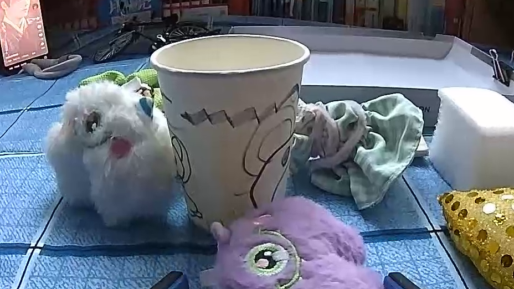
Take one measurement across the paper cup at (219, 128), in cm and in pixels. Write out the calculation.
Physical size ≈ 5.9 cm
Edge pixels: (171, 140), (295, 111)
Apparent size = √((295 - 171)² + (140 - 111)²) = 127 px
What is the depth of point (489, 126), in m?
0.212
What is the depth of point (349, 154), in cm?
23.9
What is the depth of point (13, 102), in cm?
37.1
